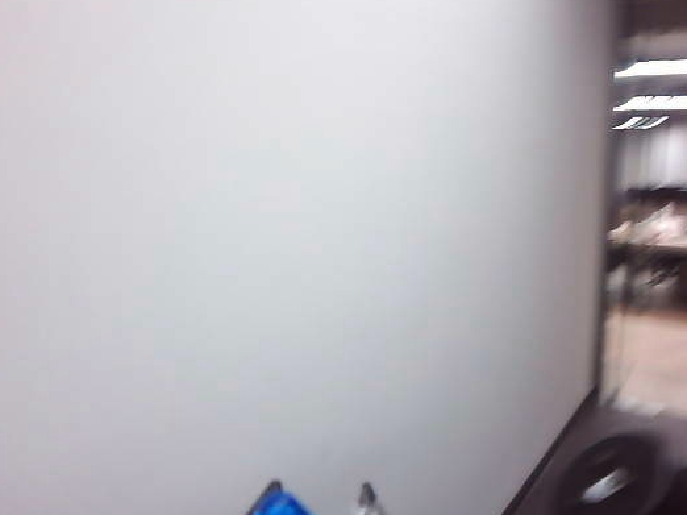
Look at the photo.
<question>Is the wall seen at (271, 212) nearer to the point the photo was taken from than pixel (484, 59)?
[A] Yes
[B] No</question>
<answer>[A]</answer>
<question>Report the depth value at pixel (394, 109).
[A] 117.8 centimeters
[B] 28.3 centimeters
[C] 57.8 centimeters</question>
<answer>[A]</answer>
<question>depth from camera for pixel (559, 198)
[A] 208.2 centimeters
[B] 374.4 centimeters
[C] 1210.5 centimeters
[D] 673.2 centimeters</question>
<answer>[A]</answer>
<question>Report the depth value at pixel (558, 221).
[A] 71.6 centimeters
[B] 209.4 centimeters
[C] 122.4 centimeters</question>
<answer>[B]</answer>
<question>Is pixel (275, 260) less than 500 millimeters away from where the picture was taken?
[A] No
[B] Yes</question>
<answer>[A]</answer>
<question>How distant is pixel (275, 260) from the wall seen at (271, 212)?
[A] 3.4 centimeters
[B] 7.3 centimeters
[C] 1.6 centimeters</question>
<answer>[B]</answer>
